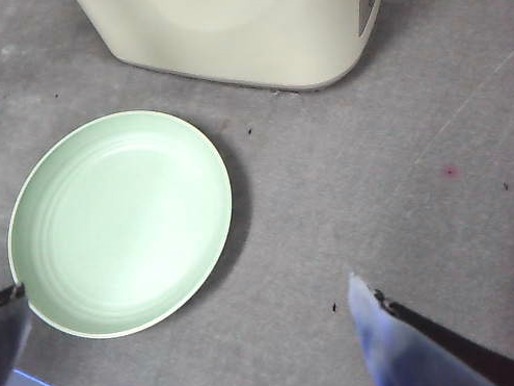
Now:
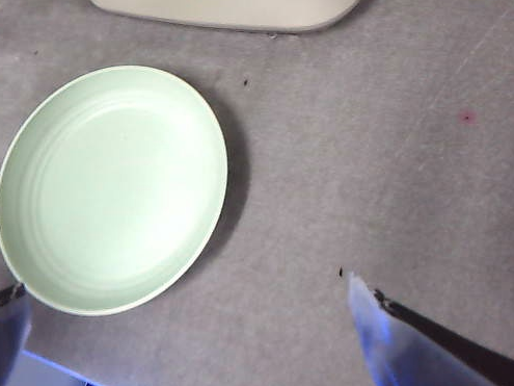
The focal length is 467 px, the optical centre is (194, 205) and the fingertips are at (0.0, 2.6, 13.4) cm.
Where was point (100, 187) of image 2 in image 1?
[109, 219]
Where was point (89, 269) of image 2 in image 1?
[95, 296]
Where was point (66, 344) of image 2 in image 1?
[67, 368]
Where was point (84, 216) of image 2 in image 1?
[93, 246]
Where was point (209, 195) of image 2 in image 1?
[213, 230]
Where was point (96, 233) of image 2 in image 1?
[103, 262]
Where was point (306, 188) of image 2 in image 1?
[304, 229]
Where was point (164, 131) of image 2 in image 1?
[173, 171]
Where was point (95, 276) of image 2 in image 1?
[99, 302]
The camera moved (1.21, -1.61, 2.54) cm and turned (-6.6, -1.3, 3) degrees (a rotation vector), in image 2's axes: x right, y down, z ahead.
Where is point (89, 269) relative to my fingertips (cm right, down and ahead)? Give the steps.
Same point in image 1: (95, 296)
Lens distortion: small
With the camera's turn undone = (95, 296) rotated by (6.6, 1.3, -3) degrees = (111, 246)
Shift in y = 246 − 269 = -23 px
Pixels from centre = 246 − 205 = 41 px
Depth = (focal length × move down − pixels from centre × move ahead) / shift = (467 × (-1.61) − 41 × 2.54) / (-23) = (-751.87 − 104.14) / (-23) = -856.01 / (-23) = 37.2 cm
Right of the camera = (x − centre x) × depth / focal length = (89 − 194) × 37.2 / 467 = -8.4 cm
Down from the camera = (y − centre y) × depth / focal length = (269 − 205) × 37.2 / 467 = 5.1 cm
Offset = (right, down, depth) − fingertips = (-8.4, 5.1, 37.2) − (0.0, 2.6, 13.4) = (-8.4, 2.5, 23.8) cm
Would the fingertips close on that exact spot? no
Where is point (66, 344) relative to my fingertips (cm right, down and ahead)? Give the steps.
Same point in image 1: (67, 368)
Lens distortion: small
With the camera's turn undone = (67, 368) rotated by (6.6, 1.3, -3) degrees = (89, 315)
Shift in y = 315 − 344 = -29 px
Pixels from centre = 315 − 205 = 110 px
Depth = (focal length × move down − pixels from centre × move ahead) / shift = (467 × (-1.61) − 110 × 2.54) / (-29) = (-751.87 − 279.4) / (-29) = -1031.27 / (-29) = 35.6 cm
Right of the camera = (x − centre x) × depth / focal length = (66 − 194) × 35.6 / 467 = -9.8 cm
Down from the camera = (y − centre y) × depth / focal length = (344 − 205) × 35.6 / 467 = 10.6 cm
Offset = (right, down, depth) − fingertips = (-9.8, 10.6, 35.6) − (0.0, 2.6, 13.4) = (-9.8, 8.0, 22.2) cm
Would the fingertips close on that exact spot? no
